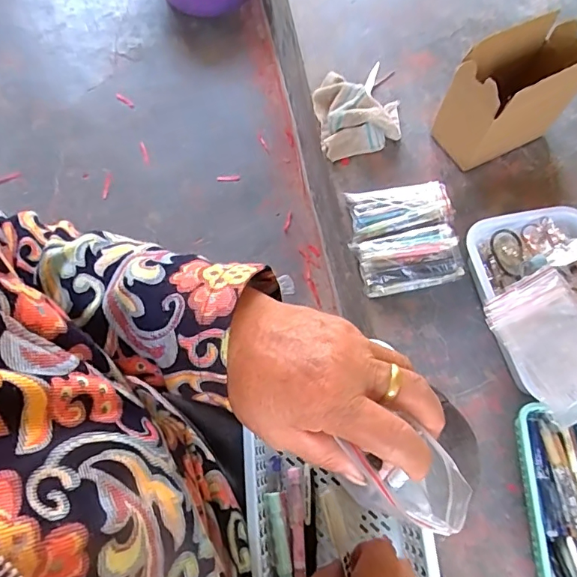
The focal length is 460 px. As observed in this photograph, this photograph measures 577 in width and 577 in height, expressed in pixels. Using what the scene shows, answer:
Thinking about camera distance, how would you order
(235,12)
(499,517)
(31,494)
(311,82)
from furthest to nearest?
(235,12), (311,82), (499,517), (31,494)

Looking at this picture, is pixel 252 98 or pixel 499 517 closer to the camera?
pixel 499 517

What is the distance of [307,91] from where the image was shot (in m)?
0.920

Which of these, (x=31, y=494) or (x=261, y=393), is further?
(x=261, y=393)

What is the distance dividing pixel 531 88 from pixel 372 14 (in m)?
0.452

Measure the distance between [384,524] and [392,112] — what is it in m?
0.726

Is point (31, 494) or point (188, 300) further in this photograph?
point (188, 300)

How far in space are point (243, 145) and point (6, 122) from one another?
561 mm

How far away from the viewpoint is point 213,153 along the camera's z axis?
1048 mm

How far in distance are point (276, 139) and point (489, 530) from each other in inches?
33.82

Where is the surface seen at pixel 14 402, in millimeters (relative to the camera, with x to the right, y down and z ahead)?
(-110, 46, 185)

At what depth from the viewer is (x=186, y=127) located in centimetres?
107.1

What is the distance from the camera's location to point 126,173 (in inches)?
40.39

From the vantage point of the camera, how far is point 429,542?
1.077 ft

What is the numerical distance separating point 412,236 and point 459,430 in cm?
38.2

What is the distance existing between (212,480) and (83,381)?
0.157 meters

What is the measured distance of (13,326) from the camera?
0.661 ft

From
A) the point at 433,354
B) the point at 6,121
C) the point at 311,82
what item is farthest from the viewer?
the point at 6,121

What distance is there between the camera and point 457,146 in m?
0.784

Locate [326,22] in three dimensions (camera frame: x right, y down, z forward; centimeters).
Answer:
(8.0, -55.9, 96.5)

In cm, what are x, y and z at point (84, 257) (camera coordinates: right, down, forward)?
(-12.4, -1.9, 27.9)

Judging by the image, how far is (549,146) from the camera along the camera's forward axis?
2.849ft

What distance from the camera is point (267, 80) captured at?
44.11 inches
